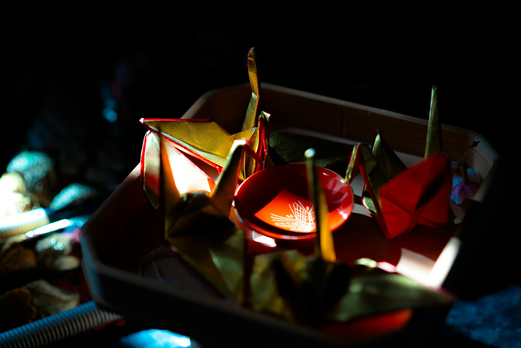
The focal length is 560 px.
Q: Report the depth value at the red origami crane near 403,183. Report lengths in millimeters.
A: 340mm
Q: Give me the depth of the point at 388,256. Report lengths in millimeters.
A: 352mm
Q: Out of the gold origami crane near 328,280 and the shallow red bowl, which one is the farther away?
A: The shallow red bowl
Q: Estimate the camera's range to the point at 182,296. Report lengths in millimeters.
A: 303mm
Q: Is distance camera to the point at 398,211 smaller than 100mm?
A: No
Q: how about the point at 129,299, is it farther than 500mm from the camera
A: No
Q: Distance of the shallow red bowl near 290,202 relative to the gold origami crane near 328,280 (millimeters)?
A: 101mm
